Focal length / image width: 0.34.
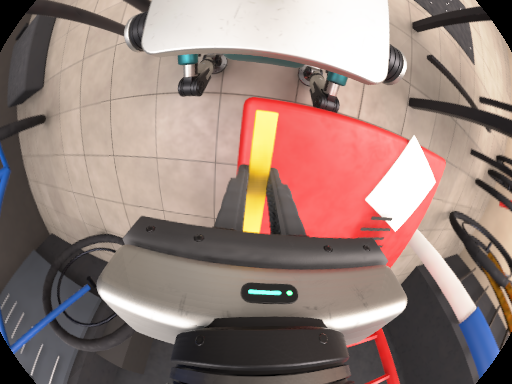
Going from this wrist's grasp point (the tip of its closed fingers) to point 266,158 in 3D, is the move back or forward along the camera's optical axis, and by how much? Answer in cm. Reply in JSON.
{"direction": "back", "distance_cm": 3.2}

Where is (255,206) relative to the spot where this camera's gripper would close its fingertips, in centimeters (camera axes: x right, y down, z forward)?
(-0.2, 3.6, -0.6)

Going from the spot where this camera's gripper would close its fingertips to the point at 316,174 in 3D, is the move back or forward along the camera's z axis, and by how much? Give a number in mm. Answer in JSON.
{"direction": "forward", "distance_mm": 83}

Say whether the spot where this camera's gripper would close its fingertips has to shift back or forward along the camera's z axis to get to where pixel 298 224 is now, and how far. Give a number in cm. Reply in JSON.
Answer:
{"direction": "back", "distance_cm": 10.0}

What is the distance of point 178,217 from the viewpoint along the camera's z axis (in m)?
0.892

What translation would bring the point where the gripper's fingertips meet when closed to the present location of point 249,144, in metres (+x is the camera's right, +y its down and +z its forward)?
(-0.012, -0.054, 0.060)

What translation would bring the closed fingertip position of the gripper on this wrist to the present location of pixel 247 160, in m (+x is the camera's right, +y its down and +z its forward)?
(-0.016, -0.031, 0.073)

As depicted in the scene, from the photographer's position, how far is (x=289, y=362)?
25 mm

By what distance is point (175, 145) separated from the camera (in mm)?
713

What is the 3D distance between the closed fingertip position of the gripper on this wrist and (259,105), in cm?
11.4

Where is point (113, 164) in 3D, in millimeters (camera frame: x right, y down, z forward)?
(-791, -153, 743)

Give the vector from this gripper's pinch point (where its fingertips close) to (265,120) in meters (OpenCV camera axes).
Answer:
(0.007, -0.048, -0.050)

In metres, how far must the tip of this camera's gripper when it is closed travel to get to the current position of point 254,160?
0.034

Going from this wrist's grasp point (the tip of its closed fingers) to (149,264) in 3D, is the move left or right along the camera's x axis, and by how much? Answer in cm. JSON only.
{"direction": "left", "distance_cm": 4.1}

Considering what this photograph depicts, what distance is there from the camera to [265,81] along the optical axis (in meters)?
0.596

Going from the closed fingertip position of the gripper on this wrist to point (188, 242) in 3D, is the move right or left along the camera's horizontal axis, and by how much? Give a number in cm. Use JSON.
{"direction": "left", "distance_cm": 3.0}

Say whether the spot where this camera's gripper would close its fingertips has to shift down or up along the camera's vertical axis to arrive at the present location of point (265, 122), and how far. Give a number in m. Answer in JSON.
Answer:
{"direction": "up", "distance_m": 0.046}

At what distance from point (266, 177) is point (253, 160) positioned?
2.3cm

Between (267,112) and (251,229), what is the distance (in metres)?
0.138

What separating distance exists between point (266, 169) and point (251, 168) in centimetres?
1.6
